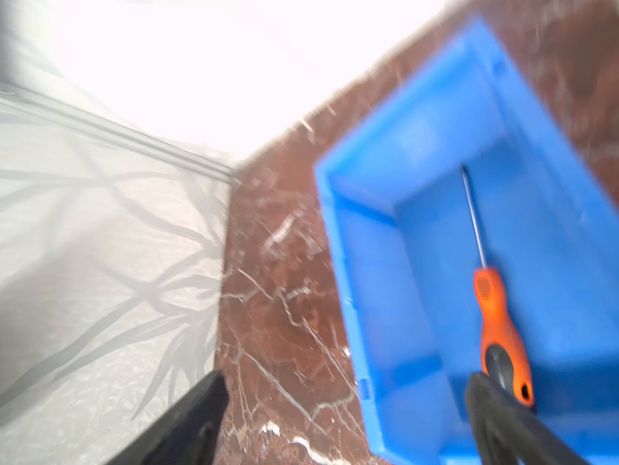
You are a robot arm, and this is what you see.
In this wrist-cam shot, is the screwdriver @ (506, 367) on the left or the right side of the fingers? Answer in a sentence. With the gripper as reference, the screwdriver @ (506, 367) sits to the right.
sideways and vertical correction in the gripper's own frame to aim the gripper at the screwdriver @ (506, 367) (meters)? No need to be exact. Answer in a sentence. To center the screwdriver @ (506, 367) on the tool axis, the gripper moves 0.12 m right and 0.07 m down.
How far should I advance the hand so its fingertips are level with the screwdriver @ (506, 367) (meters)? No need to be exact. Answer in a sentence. To be level with the screwdriver @ (506, 367), the gripper must still advance 0.06 m.
